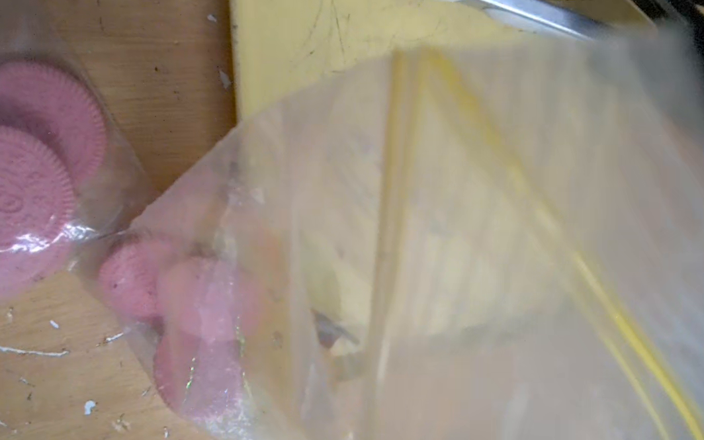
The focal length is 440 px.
What depth does the camera see pixel (206,435) at in inches?
Answer: 8.6
What depth would a depth sensor at the camera report for pixel (96,314) in inches?
Answer: 7.2
Which is farther out, pixel (159,433) or pixel (93,204)?
Answer: pixel (159,433)
